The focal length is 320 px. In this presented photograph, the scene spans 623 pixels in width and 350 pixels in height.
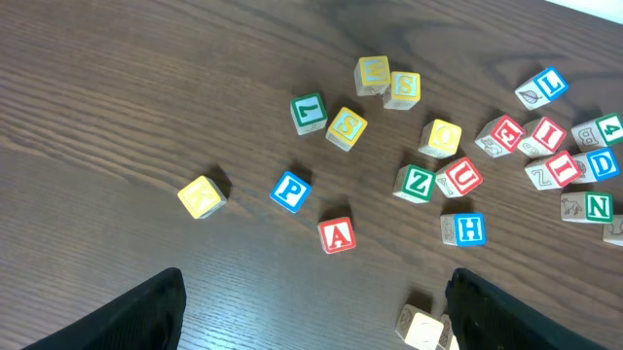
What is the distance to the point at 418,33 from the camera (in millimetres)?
367

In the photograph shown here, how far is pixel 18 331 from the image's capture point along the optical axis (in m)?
0.298

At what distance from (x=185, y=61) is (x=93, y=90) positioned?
0.101 metres

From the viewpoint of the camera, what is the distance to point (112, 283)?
0.309m

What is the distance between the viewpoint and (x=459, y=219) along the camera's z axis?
30.9cm

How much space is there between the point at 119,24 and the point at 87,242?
23.6cm

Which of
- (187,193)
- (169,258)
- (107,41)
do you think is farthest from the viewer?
(107,41)

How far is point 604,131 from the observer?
1.089 feet

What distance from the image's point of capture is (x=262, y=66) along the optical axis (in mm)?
349

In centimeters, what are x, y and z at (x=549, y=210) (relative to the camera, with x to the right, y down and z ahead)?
(26.2, 3.9, 34.8)

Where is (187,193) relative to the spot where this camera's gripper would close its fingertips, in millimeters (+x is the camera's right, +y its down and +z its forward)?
(-117, -16, 200)

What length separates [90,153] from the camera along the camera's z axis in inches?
12.77

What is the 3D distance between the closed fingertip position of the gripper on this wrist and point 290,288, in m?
0.239

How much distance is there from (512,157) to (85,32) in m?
0.493

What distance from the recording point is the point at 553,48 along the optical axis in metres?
0.376

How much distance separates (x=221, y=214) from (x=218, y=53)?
0.579 feet

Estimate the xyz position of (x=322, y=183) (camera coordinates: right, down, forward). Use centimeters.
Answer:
(0.9, 0.9, 33.6)

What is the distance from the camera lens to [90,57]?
338mm

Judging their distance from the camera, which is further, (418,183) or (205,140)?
(205,140)

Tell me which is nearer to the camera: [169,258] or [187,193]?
[187,193]

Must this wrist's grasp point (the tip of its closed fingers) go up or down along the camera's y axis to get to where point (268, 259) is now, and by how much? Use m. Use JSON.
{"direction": "down", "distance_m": 0.052}

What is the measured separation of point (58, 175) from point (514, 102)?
0.502 meters

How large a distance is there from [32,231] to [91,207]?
60mm

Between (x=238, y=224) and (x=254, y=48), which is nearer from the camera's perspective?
(x=238, y=224)

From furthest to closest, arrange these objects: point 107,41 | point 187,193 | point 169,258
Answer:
point 107,41, point 169,258, point 187,193

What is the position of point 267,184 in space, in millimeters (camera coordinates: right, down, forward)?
(-49, 9, 332)

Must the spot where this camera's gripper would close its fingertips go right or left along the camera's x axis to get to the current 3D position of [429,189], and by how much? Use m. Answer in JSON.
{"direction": "right", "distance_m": 0.115}
